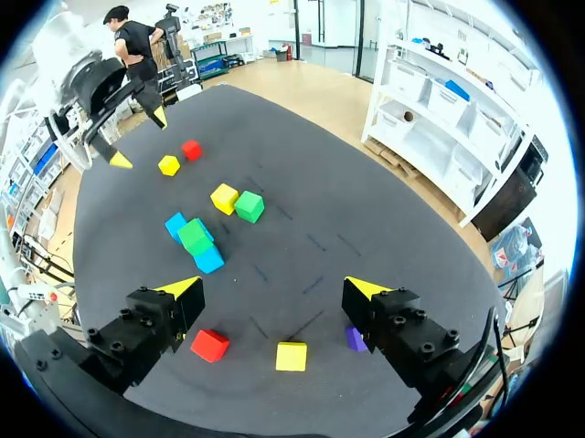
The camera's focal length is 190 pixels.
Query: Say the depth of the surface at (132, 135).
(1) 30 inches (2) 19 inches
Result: (2) 19 inches
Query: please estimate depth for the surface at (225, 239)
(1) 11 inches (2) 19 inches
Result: (1) 11 inches
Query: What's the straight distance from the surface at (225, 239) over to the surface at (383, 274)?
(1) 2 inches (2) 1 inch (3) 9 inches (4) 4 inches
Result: (3) 9 inches
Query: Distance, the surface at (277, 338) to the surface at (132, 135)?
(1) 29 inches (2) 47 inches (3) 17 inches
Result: (1) 29 inches
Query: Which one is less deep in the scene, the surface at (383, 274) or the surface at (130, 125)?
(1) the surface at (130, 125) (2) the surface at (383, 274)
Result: (2) the surface at (383, 274)
